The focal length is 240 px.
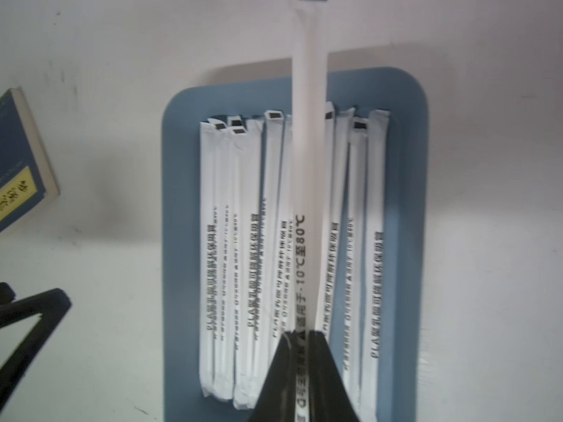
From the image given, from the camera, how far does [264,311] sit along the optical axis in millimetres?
197

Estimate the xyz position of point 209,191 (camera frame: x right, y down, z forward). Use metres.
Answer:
(-0.062, -0.016, 0.210)

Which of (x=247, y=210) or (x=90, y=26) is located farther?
(x=90, y=26)

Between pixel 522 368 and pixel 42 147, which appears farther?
pixel 42 147

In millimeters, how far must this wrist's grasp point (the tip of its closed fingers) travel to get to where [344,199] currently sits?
112

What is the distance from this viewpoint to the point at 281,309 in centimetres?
19.2

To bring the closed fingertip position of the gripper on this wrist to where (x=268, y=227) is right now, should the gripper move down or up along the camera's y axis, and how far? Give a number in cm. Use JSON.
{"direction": "up", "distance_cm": 3.8}

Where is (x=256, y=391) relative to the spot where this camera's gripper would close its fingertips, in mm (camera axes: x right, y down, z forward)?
(-27, 90, 105)

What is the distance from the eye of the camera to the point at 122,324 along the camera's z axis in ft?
0.825

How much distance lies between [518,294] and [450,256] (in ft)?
0.155

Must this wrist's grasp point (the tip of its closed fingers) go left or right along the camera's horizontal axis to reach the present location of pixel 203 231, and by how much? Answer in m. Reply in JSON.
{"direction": "left", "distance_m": 0.074}

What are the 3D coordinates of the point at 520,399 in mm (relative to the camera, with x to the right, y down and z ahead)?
(165, 121, 152)

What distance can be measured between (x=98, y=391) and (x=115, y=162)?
228 millimetres

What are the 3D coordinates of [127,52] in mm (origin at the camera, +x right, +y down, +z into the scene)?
(-147, -142, 237)

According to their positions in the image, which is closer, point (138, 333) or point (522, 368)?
point (522, 368)

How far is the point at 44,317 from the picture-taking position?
15.6cm

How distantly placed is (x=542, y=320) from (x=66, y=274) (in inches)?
16.69

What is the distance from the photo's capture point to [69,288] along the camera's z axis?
0.885ft

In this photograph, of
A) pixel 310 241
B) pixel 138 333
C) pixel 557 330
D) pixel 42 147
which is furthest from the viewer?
pixel 42 147

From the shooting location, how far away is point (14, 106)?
0.923 feet

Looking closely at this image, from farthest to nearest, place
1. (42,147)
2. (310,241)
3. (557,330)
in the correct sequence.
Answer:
1. (42,147)
2. (557,330)
3. (310,241)

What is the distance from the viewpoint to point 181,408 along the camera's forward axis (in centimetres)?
20.5

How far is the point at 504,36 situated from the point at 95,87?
1.150 feet

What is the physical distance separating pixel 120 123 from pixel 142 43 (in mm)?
73

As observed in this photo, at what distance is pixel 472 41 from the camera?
153 millimetres

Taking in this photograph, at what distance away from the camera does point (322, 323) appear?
184 mm

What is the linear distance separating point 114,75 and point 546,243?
379 millimetres
